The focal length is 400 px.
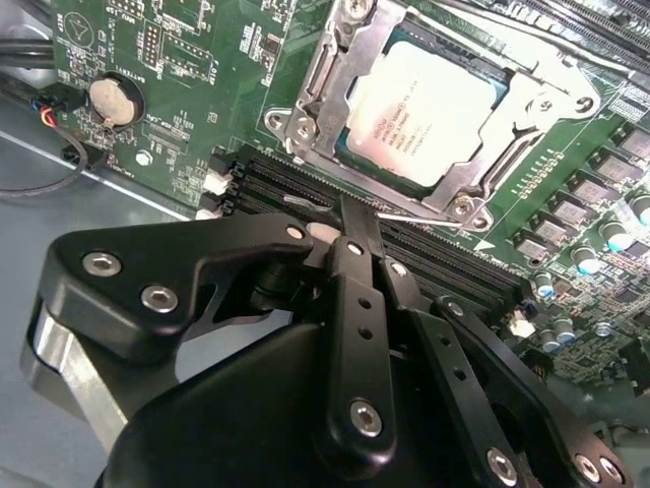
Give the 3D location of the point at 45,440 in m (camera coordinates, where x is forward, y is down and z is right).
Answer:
(0.117, 0.059, -0.082)

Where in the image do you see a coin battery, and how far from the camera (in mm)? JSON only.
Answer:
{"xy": [110, 99], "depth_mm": 167}

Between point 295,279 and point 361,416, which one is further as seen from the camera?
point 295,279

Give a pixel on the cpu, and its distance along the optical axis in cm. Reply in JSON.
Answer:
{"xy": [421, 116], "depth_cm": 14.2}

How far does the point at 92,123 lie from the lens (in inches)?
7.25

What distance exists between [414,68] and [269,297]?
0.088 metres

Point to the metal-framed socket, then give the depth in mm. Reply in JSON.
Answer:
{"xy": [305, 121], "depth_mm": 155}

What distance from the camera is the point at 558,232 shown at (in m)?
0.158

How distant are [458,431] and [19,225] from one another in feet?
0.585

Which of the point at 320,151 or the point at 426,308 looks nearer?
the point at 426,308

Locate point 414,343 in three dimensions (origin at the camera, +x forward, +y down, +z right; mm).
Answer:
(97, 25, 22)

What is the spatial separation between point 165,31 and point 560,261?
187 mm

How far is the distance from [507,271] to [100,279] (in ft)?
0.550

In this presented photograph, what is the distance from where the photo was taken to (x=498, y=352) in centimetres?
10.9

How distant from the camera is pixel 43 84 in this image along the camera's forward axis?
19.4 cm

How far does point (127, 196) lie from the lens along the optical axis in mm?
194

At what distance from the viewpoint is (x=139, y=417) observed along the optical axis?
57 millimetres

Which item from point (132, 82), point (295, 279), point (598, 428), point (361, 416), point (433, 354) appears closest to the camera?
point (361, 416)

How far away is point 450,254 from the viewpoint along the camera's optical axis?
0.599ft

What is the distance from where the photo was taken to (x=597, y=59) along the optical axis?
0.411ft
